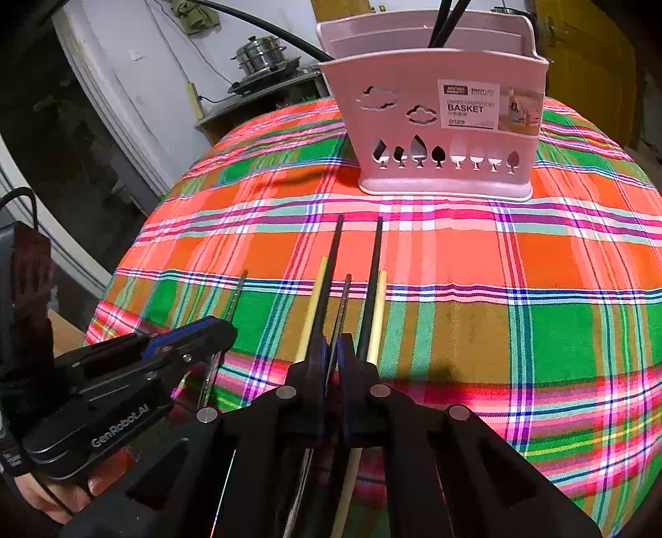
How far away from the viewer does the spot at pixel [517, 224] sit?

around 13.2 cm

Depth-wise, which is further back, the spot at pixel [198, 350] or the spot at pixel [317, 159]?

the spot at pixel [317, 159]

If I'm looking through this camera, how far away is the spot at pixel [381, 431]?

around 6.5 cm

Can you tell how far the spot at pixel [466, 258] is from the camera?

around 13.3 cm

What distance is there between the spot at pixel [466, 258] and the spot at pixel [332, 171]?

around 14.4 cm

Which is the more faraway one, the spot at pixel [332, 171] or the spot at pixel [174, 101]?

the spot at pixel [174, 101]

